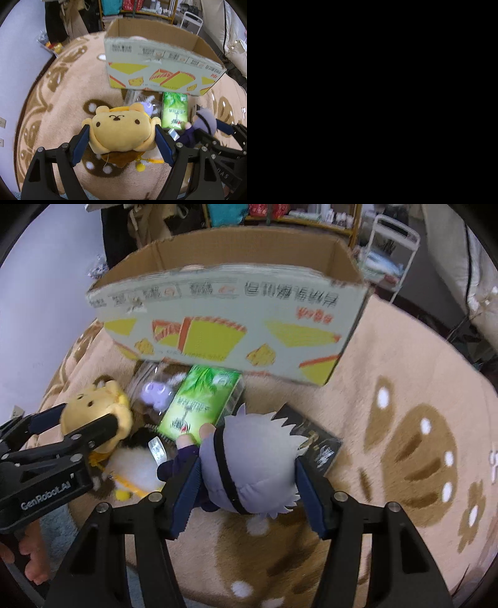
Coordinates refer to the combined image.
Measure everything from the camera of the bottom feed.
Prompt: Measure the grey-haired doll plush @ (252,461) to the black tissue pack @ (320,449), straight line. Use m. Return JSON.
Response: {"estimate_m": 0.072}

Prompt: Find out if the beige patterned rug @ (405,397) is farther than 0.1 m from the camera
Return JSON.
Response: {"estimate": true}

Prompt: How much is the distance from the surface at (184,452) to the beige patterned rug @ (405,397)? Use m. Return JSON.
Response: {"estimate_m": 0.245}

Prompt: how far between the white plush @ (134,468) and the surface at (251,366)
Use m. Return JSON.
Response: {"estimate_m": 0.159}

